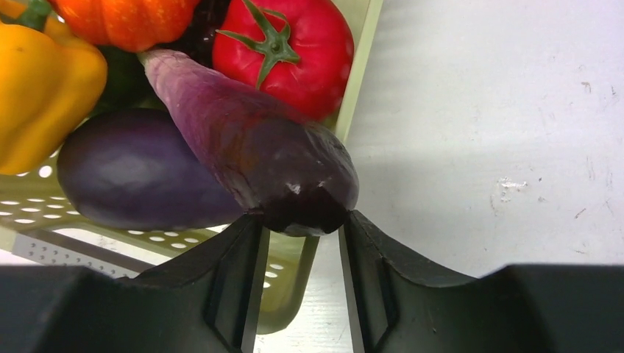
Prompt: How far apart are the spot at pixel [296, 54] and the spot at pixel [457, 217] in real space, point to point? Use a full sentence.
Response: The vector from the spot at pixel [296, 54] to the spot at pixel [457, 217] has a length of 14.6 centimetres.

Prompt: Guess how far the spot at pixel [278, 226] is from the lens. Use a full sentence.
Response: The spot at pixel [278, 226] has a depth from the camera of 11.3 centimetres.

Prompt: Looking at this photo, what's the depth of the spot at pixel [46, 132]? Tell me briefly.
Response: The spot at pixel [46, 132] sits 15.3 centimetres from the camera.

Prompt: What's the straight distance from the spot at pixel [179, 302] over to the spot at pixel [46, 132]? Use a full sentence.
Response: In the real scene, the spot at pixel [179, 302] and the spot at pixel [46, 132] are separated by 15.6 centimetres, point to point.

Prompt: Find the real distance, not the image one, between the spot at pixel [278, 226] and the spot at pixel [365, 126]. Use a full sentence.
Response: The direct distance between the spot at pixel [278, 226] and the spot at pixel [365, 126] works out to 13.0 centimetres.

